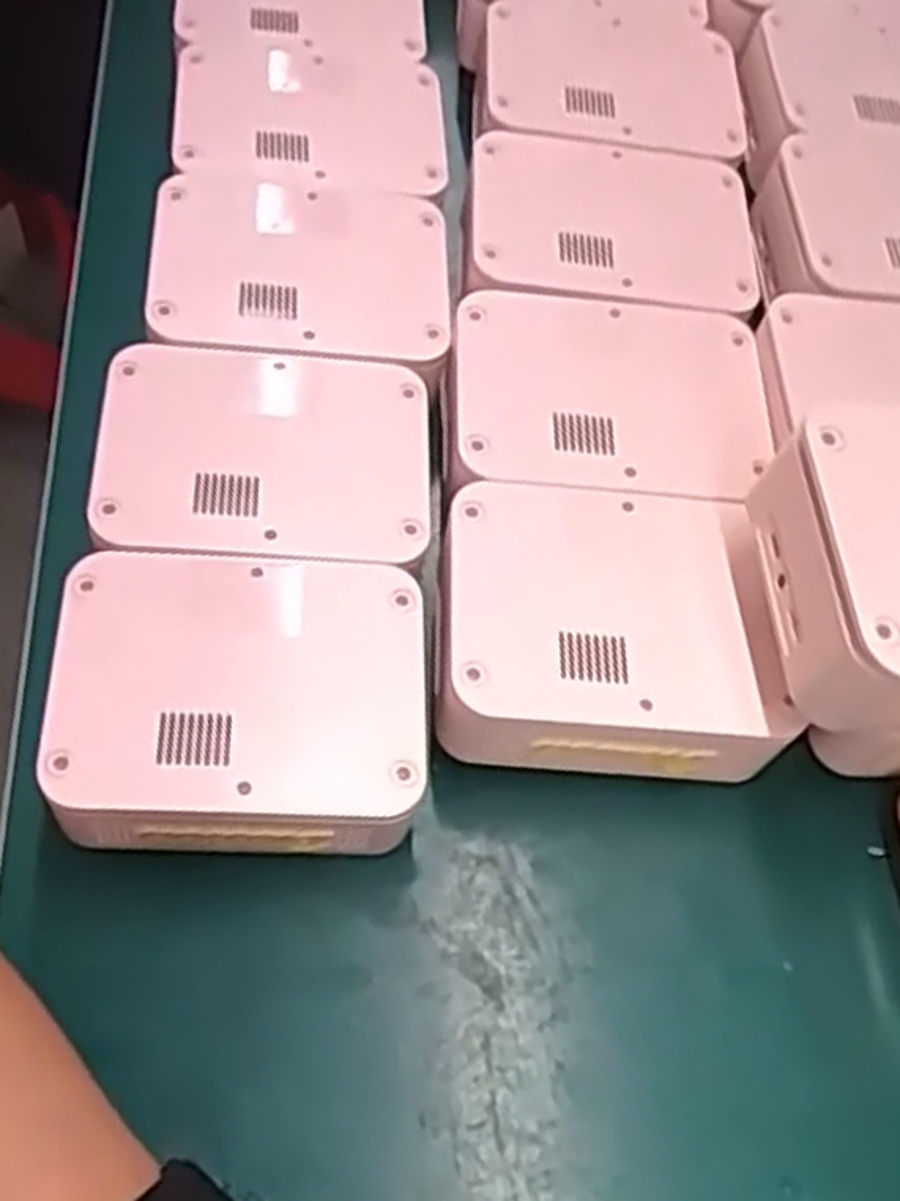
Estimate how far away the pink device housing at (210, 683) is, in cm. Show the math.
Edge pixels: (44, 701), (426, 701)
True span: about 13.9 cm
Span in pixels = 426 - 44 = 382 px
Focal length: about 1170 px
Distance = focal length * true span / span in pixels = 1170 * 13.9 / 382 = 42.6 cm
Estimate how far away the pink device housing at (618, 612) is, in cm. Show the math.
Edge pixels: (434, 722), (804, 722)
True span: about 13.7 cm
Span in pixels = 804 - 434 = 370 px
Distance = focal length * true span / span in pixels = 1170 * 13.7 / 370 = 43.3 cm
